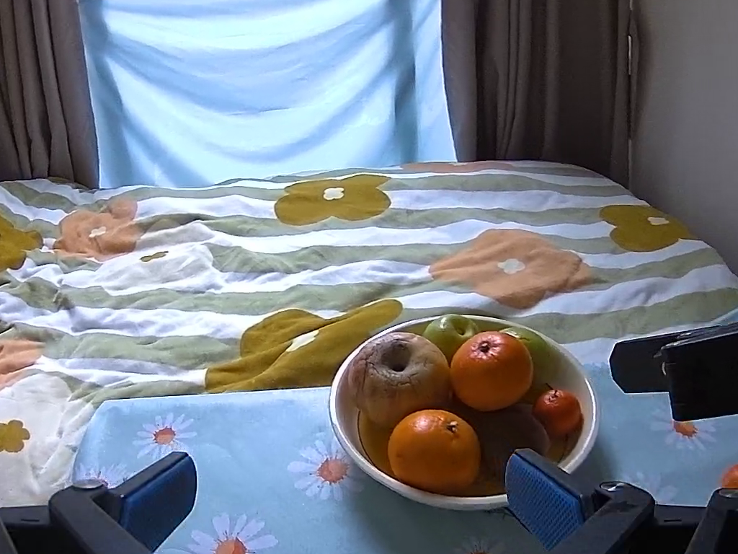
Q: State whether the orange at [432, 449] lies to the right or left of the light blue daisy cloth at [288, 524] as seen in the image.
A: right
Q: Quick one: the orange at [432, 449] narrower than 0.028m? Answer yes or no.
A: no
Q: From the viewpoint of the camera, is the bowl at [568, 375] to the right or left of the orange at [432, 449]?
A: right
Q: Answer down or up: on screen, which way is the light blue daisy cloth at [288, 524] from the bowl at [568, 375]?
A: down
